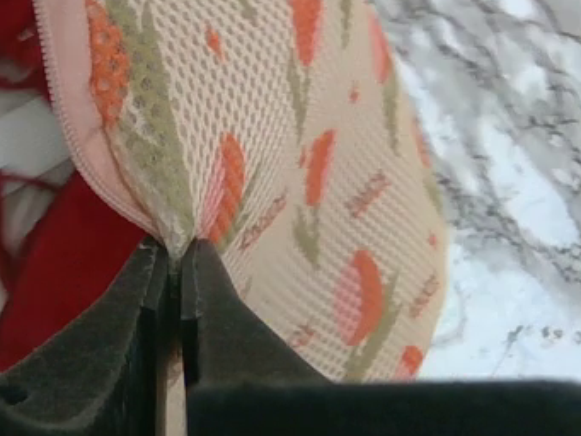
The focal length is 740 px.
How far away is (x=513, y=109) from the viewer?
0.326m

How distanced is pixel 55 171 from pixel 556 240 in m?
0.225

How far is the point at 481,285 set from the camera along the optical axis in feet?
1.089

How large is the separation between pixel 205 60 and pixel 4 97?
107 mm

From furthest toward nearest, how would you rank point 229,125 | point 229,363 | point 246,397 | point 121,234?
1. point 121,234
2. point 229,125
3. point 229,363
4. point 246,397

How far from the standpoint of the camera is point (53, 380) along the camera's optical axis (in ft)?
0.254

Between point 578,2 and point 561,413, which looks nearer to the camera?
point 561,413

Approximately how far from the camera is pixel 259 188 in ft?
0.544

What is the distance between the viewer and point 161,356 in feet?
0.345

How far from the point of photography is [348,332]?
0.222 metres

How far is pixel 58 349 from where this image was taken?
0.088m

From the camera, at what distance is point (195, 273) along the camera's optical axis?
0.121 meters

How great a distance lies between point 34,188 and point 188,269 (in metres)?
0.130

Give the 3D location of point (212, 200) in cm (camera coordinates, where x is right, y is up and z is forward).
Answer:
(-1.6, 0.4, 14.7)

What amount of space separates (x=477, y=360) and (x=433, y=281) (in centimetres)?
8.5

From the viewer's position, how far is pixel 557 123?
1.103 ft

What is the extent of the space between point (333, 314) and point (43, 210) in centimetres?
9.7

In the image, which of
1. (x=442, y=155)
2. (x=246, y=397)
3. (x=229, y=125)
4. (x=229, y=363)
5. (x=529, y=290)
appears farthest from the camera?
(x=529, y=290)

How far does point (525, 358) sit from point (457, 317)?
0.140ft

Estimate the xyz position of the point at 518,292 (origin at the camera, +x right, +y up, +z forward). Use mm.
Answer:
(99, -32, 340)

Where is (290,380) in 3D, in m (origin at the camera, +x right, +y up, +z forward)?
(0.000, -0.017, 0.079)

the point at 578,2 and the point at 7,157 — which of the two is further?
the point at 578,2

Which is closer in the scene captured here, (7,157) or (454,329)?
(7,157)
